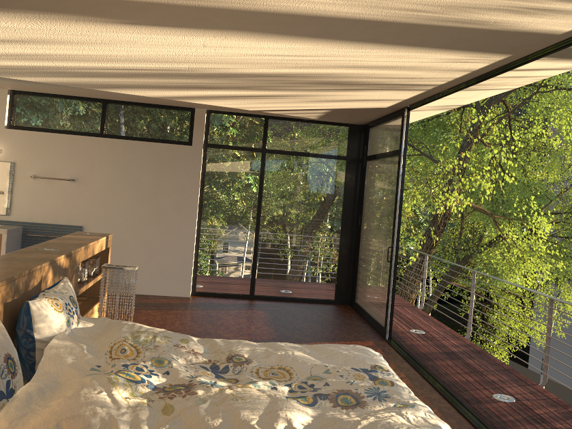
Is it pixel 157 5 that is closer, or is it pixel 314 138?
pixel 157 5

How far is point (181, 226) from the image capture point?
7.94m

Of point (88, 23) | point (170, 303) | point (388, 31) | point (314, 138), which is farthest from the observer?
point (314, 138)

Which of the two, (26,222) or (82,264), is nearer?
(82,264)

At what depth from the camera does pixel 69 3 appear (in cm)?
213

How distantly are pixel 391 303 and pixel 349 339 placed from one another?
1.99ft

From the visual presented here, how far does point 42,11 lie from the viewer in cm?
220

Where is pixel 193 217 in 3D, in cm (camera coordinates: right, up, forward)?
(-120, -3, 796)

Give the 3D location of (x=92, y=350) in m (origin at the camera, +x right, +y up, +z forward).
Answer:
(-0.94, -0.66, 3.01)

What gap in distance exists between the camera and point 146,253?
7.91m

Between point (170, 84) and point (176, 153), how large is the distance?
13.0 feet

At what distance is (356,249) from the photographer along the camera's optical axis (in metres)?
8.29

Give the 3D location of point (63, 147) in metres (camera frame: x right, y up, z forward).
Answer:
(-2.82, 0.85, 7.75)

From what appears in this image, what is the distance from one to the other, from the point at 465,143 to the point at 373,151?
563 centimetres

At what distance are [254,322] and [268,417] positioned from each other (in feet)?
14.6

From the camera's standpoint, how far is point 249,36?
277cm

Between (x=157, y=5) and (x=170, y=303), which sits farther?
(x=170, y=303)

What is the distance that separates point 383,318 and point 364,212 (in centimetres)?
171

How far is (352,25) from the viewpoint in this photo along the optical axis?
106 inches

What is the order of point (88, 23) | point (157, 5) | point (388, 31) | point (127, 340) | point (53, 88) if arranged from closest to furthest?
point (157, 5), point (88, 23), point (388, 31), point (127, 340), point (53, 88)

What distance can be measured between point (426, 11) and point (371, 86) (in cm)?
211

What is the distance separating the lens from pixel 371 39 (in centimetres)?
299

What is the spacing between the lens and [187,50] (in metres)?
2.99
